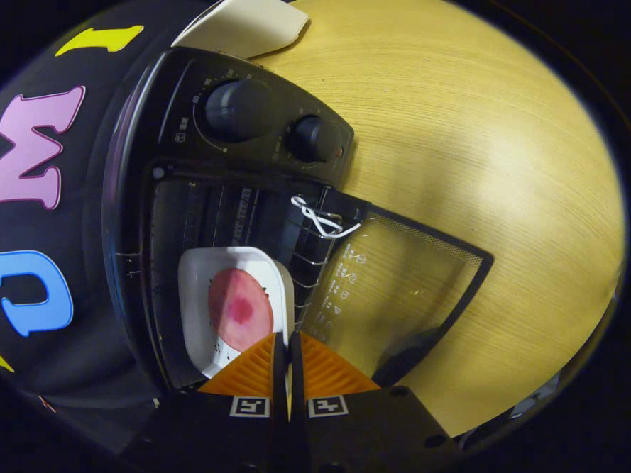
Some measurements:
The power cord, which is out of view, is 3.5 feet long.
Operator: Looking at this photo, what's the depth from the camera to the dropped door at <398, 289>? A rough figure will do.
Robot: Approximately 189 mm
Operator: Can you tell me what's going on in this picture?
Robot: A gripper with orange fingers is at a white tray holding a pink, round item in an open black toaster oven on a wooden surface.
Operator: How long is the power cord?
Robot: 3.5 feet
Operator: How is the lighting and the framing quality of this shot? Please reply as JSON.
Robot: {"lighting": "bright on the wooden surface, dim inside the dark areas", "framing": "wide fisheye view with dark, curved edges"}
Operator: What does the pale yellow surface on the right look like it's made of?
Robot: It looks like wood or a wood-grain laminate.
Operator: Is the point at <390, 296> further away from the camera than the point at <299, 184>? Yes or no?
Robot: Yes
